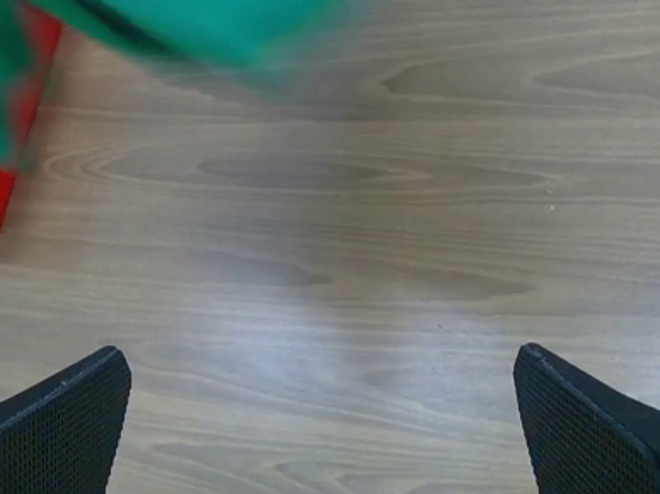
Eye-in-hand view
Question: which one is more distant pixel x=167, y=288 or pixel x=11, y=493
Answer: pixel x=167, y=288

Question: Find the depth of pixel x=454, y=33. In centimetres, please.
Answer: 48.5 centimetres

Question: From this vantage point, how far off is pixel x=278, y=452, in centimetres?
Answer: 44.0 centimetres

